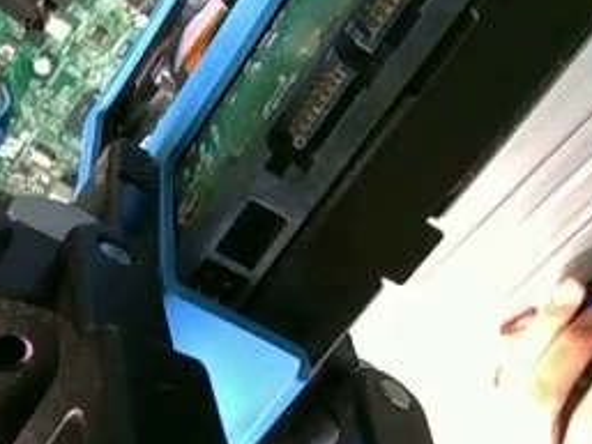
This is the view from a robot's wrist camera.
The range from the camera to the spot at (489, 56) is 11.9 cm.
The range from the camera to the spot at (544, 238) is 47.4 cm.
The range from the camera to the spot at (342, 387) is 13.4 cm.
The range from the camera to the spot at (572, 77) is 43.9 cm.
